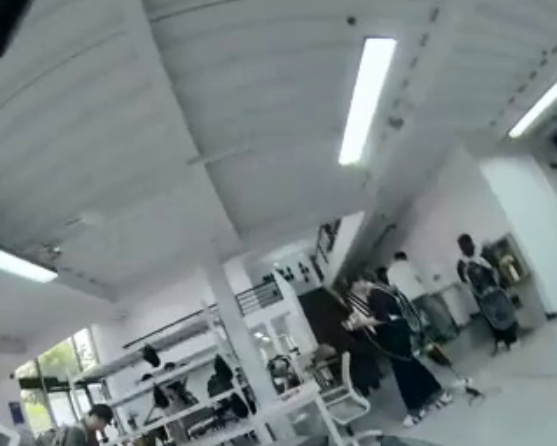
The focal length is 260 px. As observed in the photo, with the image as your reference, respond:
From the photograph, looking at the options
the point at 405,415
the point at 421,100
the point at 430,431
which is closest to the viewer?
the point at 430,431

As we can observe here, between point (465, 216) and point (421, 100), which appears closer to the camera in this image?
point (421, 100)

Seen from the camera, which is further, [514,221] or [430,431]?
[514,221]

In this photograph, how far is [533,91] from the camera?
2.516 m

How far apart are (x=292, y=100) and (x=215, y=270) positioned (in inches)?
85.54

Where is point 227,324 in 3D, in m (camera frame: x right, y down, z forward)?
(-0.659, 1.186, 3.109)

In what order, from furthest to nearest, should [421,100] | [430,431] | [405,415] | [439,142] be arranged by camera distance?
[439,142] > [421,100] > [405,415] > [430,431]

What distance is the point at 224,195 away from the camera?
2.997 metres

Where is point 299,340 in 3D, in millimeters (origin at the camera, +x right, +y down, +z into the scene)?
(336, 2259, 4829)

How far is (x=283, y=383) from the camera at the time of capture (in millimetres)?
4202

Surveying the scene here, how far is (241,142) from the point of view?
8.170 ft

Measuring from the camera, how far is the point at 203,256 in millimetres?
3535

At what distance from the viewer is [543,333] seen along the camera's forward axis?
183.2 cm

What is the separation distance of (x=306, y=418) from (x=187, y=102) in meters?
3.300

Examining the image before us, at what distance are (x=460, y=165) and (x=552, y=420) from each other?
137.70 inches

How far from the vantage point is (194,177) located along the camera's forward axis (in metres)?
2.438

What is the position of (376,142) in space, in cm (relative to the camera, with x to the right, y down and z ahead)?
(110.3, -100.3, 307.6)

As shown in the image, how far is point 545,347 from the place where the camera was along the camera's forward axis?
1.530m

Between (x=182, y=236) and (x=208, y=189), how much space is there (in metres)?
0.879

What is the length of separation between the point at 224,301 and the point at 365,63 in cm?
283.2

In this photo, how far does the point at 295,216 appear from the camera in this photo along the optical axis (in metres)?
3.739

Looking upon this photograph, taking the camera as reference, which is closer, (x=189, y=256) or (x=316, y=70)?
(x=316, y=70)

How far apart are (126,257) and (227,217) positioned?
127.4 cm
